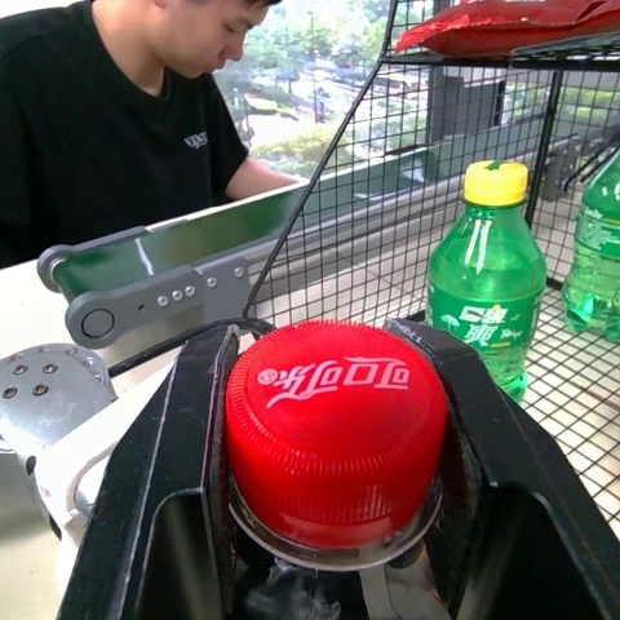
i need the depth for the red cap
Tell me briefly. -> Estimated at 6.4 cm.
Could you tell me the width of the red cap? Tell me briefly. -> My estimate is 2.8 cm.
